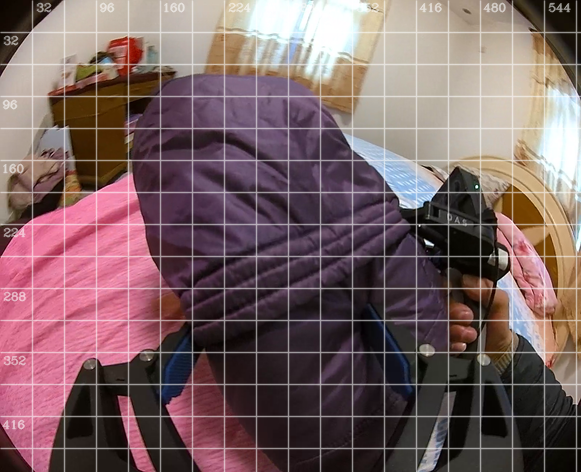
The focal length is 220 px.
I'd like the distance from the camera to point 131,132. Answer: Around 4.1 ft.
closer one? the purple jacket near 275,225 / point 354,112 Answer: The purple jacket near 275,225.
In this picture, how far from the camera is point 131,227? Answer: Around 0.7 ft.
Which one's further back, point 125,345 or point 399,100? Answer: Point 399,100.
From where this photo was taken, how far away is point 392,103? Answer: Around 5.2 ft.
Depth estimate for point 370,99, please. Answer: Around 5.3 ft.
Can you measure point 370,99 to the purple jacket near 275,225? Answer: Around 7.2 ft.
